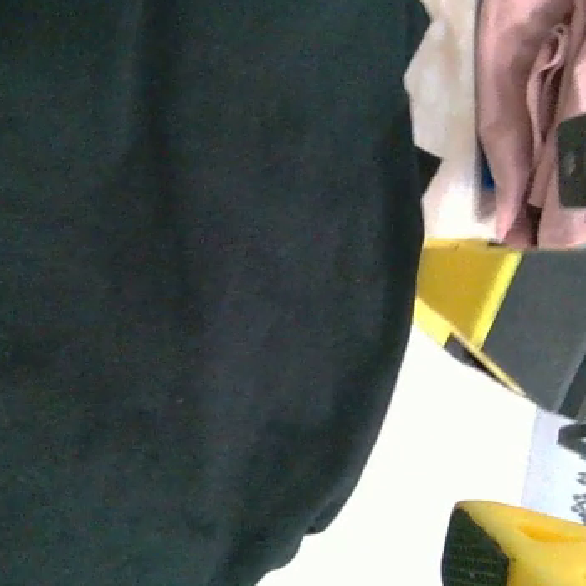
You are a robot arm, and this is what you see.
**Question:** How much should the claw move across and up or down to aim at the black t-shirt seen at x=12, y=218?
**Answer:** Left 0.050 m / up 0.014 m.

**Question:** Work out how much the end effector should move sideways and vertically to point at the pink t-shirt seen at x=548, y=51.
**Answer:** Right 0.207 m / up 0.028 m.

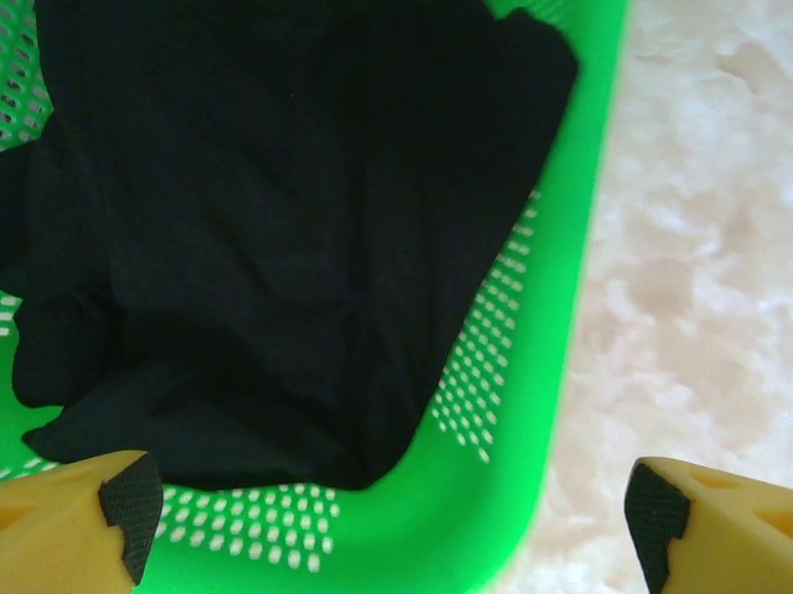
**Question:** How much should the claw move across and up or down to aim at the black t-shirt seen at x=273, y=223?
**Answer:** Left 0.052 m / up 0.010 m.

